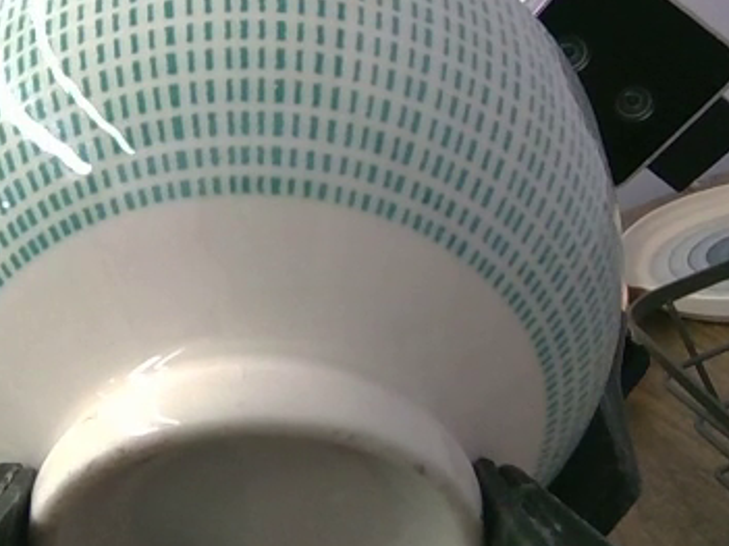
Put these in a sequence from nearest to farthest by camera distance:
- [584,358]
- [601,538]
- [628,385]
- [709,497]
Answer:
[601,538], [584,358], [628,385], [709,497]

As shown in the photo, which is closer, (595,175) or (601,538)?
(601,538)

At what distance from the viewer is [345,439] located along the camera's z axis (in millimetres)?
76

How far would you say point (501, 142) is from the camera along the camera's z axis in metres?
0.09

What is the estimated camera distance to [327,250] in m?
0.08

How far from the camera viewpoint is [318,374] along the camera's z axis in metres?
0.08

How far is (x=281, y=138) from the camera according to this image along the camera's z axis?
0.256ft

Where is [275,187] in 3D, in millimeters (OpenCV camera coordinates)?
(-9, -8, 78)

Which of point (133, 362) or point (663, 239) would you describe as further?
point (663, 239)

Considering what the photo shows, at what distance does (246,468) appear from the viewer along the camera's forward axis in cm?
7.8

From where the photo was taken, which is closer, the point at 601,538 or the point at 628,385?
the point at 601,538

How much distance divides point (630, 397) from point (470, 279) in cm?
48.0

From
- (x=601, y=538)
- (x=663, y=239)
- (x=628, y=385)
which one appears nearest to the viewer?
(x=601, y=538)

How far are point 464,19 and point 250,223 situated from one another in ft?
0.12

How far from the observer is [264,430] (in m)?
0.07

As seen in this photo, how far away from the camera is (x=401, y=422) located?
79 mm

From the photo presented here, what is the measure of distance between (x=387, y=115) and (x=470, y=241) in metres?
0.02

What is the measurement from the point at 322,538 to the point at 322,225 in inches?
1.31

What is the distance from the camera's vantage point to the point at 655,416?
0.51 metres

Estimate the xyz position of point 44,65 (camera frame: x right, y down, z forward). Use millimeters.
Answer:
(-34, -22, 82)

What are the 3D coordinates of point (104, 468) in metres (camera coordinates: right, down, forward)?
(-0.024, 0.018, 0.074)

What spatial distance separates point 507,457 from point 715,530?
14.71 inches
